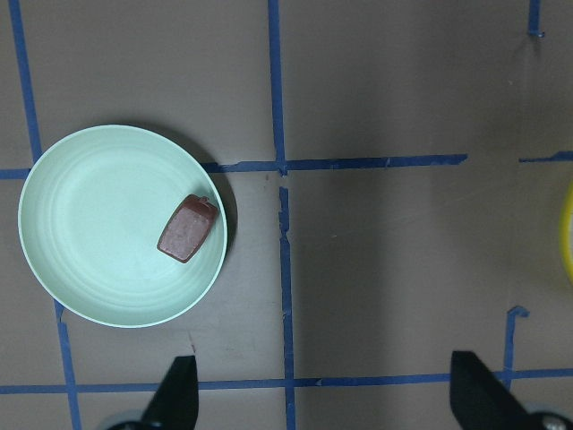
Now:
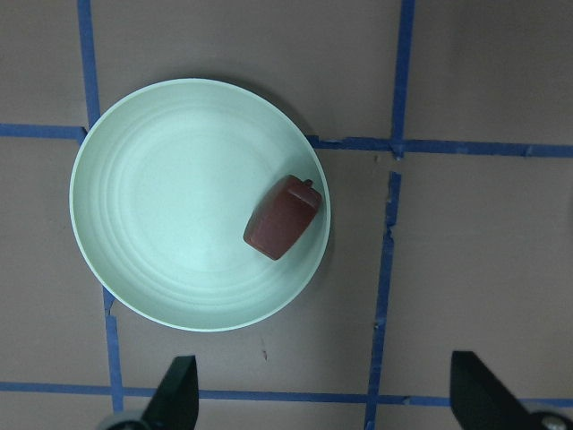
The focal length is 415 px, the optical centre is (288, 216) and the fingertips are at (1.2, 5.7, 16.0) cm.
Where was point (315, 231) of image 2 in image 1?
[219, 238]
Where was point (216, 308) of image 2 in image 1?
[146, 309]
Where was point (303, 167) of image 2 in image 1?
[203, 187]
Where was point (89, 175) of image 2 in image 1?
[35, 206]
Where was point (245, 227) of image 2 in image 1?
[159, 238]
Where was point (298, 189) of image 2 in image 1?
[196, 204]
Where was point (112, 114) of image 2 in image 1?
[48, 156]
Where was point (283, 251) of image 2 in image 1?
[190, 255]
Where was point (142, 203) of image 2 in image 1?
[80, 226]
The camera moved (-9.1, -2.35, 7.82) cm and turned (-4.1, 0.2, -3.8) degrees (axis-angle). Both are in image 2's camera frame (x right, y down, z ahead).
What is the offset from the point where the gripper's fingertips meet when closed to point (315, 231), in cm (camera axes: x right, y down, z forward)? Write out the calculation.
In image 1: (219, 238)
Lens distortion: small
With the camera's turn undone = (219, 238) rotated by (4.1, -0.2, 3.8) degrees = (217, 204)
Shift in x = 217 − 315 = -98 px
Pixels from centre = 217 − 288 = -71 px
Depth = (focal length × move right − pixels from centre × move ahead) / shift = (415 × (-9.1) − (-71) × 7.82) / (-98) = (-3776.5 − (-555.22)) / (-98) = -3221.28 / (-98) = 32.9 cm
Right of the camera = (x − centre x) × depth / focal length = (315 − 288) × 32.9 / 415 = 2.1 cm
Down from the camera = (y − centre y) × depth / focal length = (231 − 216) × 32.9 / 415 = 1.2 cm
Offset = (right, down, depth) − fingertips = (2.1, 1.2, 32.9) − (1.2, 5.7, 16.0) = (0.9, -4.5, 16.9) cm
Between the fingers? no
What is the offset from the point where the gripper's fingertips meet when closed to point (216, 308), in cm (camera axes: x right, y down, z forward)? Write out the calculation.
In image 1: (146, 309)
Lens distortion: small
With the camera's turn undone = (146, 309) rotated by (4.1, -0.2, 3.8) degrees = (141, 269)
Shift in x = 141 − 216 = -75 px
Pixels from centre = 141 − 288 = -147 px
Depth = (focal length × move right − pixels from centre × move ahead) / shift = (415 × (-9.1) − (-147) × 7.82) / (-75) = (-3776.5 − (-1149.54)) / (-75) = -2626.96 / (-75) = 35.0 cm
Right of the camera = (x − centre x) × depth / focal length = (216 − 288) × 35.0 / 415 = -6.1 cm
Down from the camera = (y − centre y) × depth / focal length = (308 − 216) × 35.0 / 415 = 7.8 cm
Offset = (right, down, depth) − fingertips = (-6.1, 7.8, 35.0) − (1.2, 5.7, 16.0) = (-7.3, 2.1, 19.0) cm
Between the fingers? no
